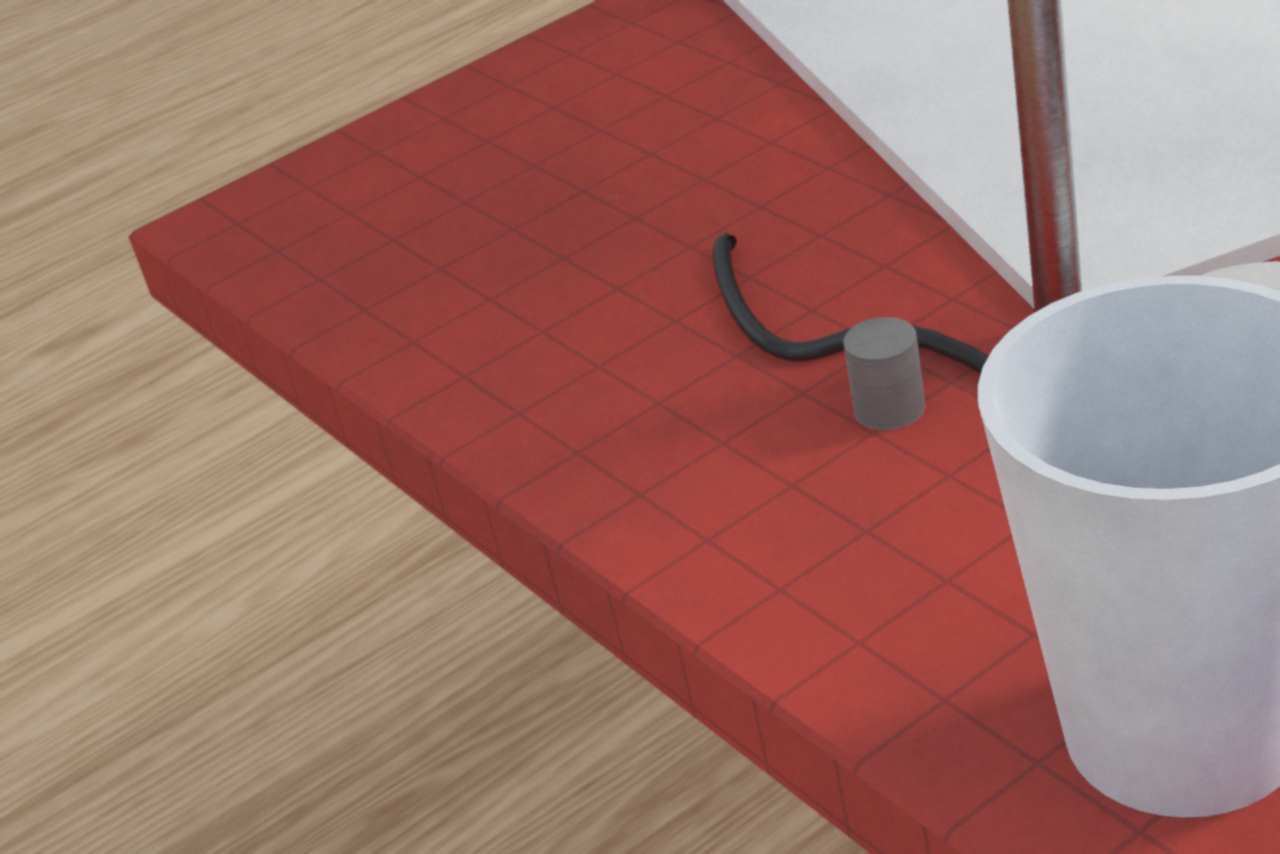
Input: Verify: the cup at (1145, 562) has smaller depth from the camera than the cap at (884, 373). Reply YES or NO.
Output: YES
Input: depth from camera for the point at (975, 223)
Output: 637 mm
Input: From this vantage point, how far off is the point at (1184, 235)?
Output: 611 mm
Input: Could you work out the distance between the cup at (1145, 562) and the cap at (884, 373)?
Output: 174 mm
